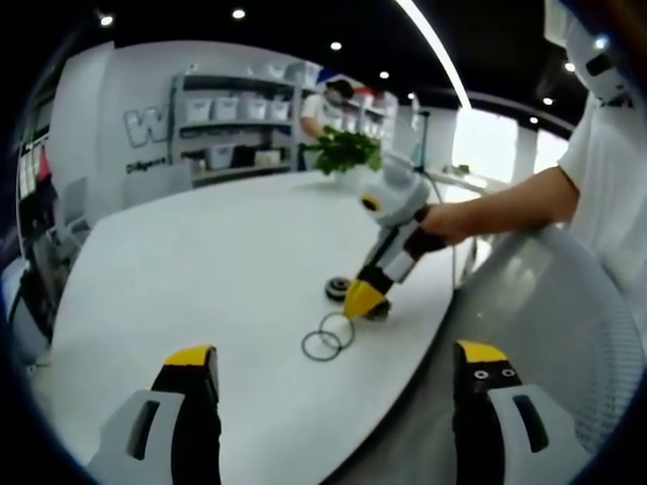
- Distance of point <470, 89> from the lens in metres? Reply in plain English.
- Roughly 2.786 metres from the viewpoint.
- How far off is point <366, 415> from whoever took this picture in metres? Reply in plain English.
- 0.153 metres, roughly.
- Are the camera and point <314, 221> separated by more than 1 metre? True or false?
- false
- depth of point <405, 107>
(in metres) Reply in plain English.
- The camera is 4.219 metres from point <405, 107>.
